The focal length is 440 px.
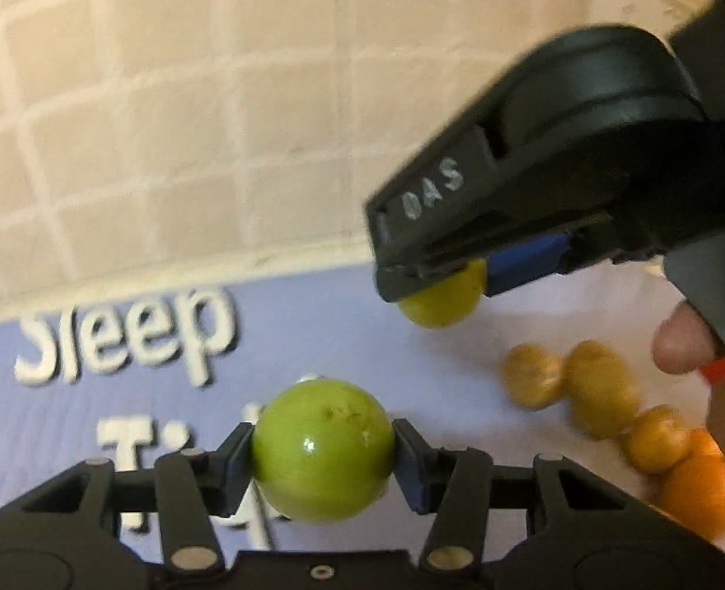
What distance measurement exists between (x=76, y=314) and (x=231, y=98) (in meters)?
0.207

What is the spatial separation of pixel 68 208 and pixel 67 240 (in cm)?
2.9

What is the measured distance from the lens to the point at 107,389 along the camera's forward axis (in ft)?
0.859

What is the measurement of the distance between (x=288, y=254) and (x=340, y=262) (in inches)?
1.72

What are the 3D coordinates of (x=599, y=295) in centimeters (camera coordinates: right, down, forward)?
(21.7, -0.2, 35.9)

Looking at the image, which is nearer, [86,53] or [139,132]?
[86,53]

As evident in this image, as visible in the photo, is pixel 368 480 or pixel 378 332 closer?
pixel 368 480

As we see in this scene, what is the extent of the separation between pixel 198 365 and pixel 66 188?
0.547 ft

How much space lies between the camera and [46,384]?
0.840 feet

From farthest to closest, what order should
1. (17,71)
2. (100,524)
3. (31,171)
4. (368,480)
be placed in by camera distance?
(31,171) → (17,71) → (368,480) → (100,524)

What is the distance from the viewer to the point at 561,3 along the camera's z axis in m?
0.261

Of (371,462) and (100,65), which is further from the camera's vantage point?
(100,65)

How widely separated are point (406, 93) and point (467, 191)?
237 millimetres

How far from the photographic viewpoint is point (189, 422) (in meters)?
0.252

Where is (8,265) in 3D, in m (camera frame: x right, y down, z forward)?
(-0.292, -0.030, 0.276)

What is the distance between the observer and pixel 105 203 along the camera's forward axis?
27.9 cm

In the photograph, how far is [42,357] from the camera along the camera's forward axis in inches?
10.67

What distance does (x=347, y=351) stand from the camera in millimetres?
301

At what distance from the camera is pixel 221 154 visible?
286mm

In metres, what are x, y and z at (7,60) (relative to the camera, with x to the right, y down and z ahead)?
(-0.229, -0.164, 0.187)

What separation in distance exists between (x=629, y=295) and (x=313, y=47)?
34.3 cm

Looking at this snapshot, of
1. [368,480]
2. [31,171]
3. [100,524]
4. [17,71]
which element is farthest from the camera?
[31,171]

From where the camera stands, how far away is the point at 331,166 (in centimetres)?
31.6
